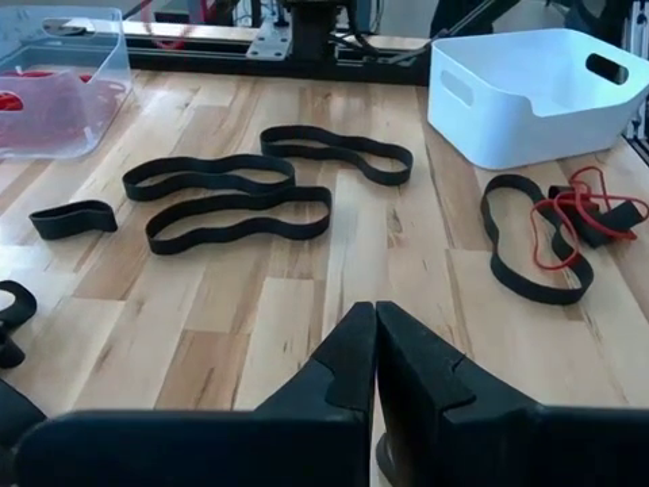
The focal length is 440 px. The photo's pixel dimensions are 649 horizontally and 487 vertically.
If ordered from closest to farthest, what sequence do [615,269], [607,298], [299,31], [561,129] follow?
[607,298], [615,269], [561,129], [299,31]

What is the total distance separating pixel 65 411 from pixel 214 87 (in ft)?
1.35

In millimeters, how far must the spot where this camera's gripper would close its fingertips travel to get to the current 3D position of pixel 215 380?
173

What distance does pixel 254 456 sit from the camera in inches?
1.40

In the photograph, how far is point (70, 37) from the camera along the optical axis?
0.54 metres

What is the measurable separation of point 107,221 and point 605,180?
1.457ft

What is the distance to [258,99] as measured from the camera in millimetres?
517

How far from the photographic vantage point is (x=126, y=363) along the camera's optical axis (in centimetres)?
26.0

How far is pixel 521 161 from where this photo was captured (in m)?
0.42

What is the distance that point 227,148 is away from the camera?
17.22 inches

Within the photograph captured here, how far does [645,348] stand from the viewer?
0.27 metres

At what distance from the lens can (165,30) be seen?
64.5 cm

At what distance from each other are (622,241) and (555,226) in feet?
0.18

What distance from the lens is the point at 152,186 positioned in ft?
1.21

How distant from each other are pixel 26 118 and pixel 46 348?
22.8 centimetres

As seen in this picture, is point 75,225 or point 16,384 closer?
point 16,384

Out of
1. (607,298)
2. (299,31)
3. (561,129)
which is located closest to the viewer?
(607,298)

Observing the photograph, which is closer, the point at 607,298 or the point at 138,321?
the point at 138,321

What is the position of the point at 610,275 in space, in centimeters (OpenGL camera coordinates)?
(21.4, -2.4, -31.9)

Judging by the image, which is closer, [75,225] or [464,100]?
[75,225]

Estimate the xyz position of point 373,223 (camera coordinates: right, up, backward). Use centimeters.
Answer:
(4.1, 1.6, -35.8)

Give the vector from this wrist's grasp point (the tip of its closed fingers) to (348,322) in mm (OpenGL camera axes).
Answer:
(-9, 4, 19)

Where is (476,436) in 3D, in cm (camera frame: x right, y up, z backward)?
(1.7, -2.2, -4.8)

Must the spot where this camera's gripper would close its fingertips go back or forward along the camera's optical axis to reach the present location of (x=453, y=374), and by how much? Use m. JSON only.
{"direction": "back", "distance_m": 0.042}

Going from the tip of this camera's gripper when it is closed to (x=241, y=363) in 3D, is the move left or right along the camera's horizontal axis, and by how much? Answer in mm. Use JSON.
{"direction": "left", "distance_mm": 63}

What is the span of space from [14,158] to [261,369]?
1.092 ft

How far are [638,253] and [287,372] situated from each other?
291 millimetres
